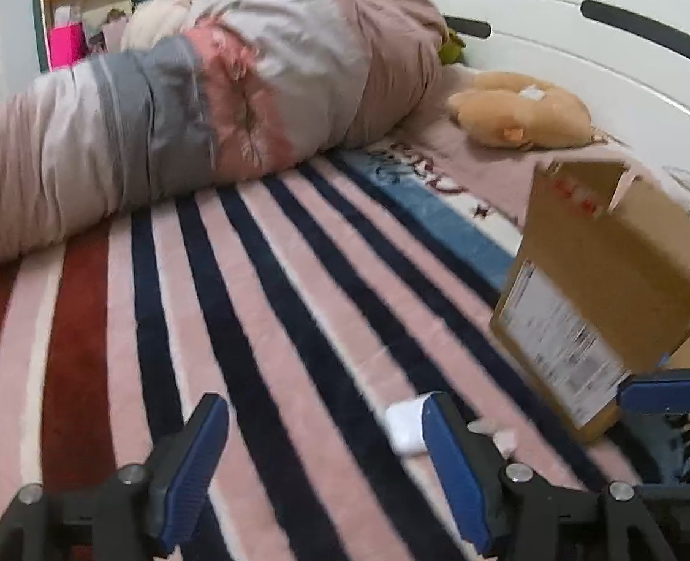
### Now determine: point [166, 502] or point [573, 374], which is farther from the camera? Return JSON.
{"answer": "point [573, 374]"}

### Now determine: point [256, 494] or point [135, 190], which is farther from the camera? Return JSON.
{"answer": "point [135, 190]"}

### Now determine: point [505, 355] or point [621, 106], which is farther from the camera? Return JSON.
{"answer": "point [621, 106]"}

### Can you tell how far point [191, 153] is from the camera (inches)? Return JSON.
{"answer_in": 18}

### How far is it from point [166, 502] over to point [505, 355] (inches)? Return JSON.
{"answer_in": 12}

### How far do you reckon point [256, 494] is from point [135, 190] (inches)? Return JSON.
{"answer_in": 17}

